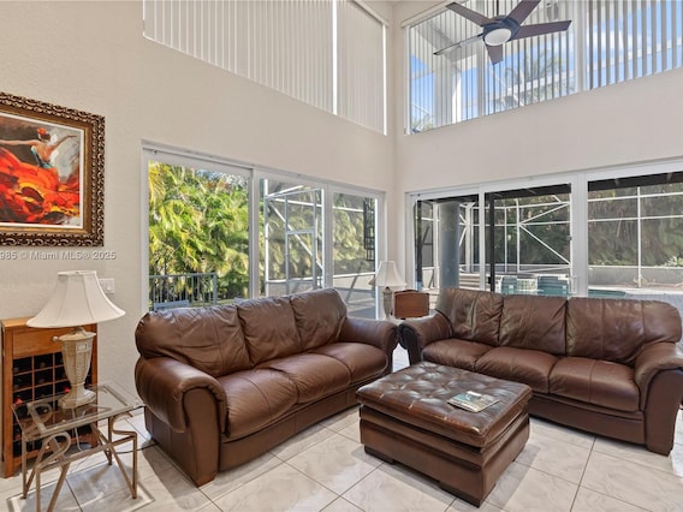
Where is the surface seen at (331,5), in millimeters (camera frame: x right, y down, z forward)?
(-130, -3290, 4780)

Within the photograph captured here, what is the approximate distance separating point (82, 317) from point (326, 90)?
12.6ft

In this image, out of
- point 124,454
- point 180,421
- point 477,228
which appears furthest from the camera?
point 477,228

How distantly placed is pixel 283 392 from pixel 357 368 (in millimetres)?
787

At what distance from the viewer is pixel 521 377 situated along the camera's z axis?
2861mm

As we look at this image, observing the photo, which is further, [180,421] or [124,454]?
[124,454]

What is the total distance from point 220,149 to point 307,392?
7.89ft

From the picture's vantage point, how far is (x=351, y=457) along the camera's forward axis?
2.41 metres

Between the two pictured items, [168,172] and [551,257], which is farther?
[551,257]

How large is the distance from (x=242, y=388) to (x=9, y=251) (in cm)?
183

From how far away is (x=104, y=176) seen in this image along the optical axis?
9.45 ft

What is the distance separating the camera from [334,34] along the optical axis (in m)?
4.82

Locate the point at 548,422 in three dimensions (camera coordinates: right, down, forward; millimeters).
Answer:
(1632, 1309, 2839)

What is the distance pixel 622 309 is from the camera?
311 cm

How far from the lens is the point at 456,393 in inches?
91.6

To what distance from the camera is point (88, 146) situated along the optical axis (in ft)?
9.15

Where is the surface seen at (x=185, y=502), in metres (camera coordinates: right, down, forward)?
(-0.84, 1.34, 1.99)

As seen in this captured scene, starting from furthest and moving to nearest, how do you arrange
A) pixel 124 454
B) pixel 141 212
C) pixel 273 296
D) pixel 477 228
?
pixel 477 228 > pixel 273 296 > pixel 141 212 > pixel 124 454

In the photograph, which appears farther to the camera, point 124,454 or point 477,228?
point 477,228

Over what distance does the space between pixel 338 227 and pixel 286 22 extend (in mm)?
2516

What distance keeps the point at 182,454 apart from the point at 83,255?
1659 millimetres

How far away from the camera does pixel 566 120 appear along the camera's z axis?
4.10 meters

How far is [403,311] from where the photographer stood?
166 inches
